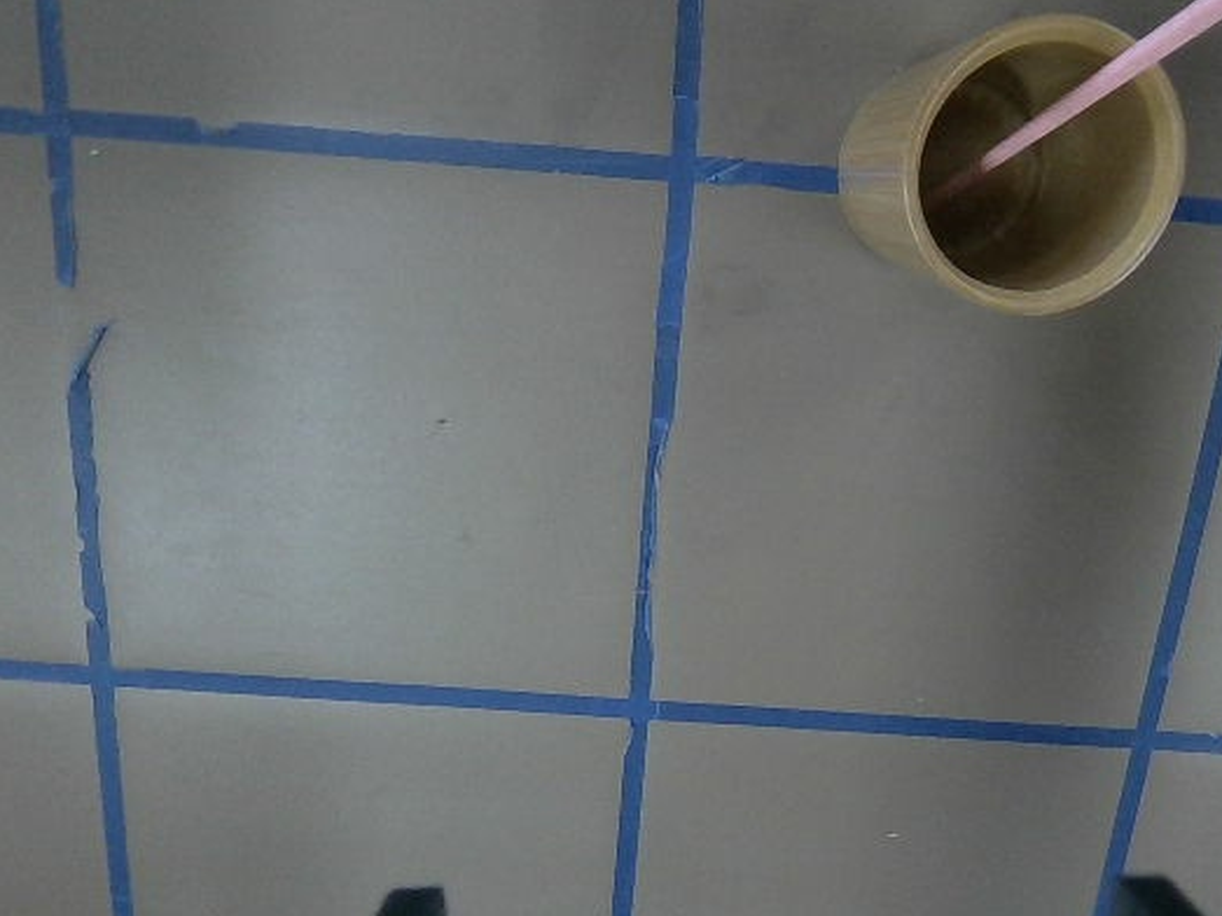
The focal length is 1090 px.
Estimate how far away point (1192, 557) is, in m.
0.483
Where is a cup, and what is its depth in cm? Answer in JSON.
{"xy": [1057, 225], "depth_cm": 38.6}
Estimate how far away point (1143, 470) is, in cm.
47.1
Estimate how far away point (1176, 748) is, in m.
0.512
